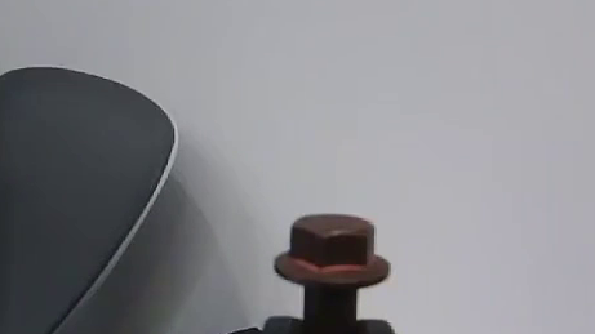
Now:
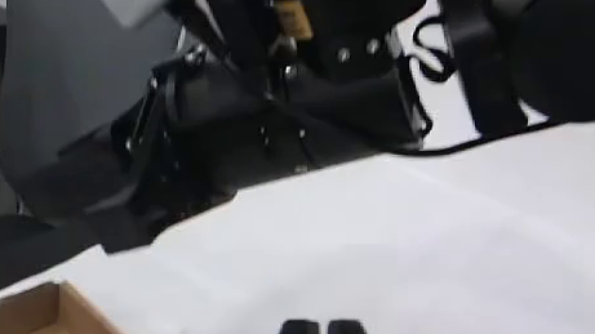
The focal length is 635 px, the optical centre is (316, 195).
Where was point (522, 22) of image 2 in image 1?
moved
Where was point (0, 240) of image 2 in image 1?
out of view
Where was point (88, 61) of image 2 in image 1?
[39, 207]
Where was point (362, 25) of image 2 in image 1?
moved
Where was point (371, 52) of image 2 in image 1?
moved
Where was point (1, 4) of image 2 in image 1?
out of view
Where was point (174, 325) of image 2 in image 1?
out of view
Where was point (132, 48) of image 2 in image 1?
[91, 204]
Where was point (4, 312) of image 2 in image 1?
out of view
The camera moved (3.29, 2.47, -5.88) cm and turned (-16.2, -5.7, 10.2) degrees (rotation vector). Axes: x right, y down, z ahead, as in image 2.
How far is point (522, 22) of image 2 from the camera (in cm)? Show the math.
In image 1: it moved, so can't triangulate
Estimated depth: about 24.0 cm
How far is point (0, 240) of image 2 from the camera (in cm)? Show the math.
In image 1: out of view, so can't triangulate
Estimated depth: about 111.2 cm
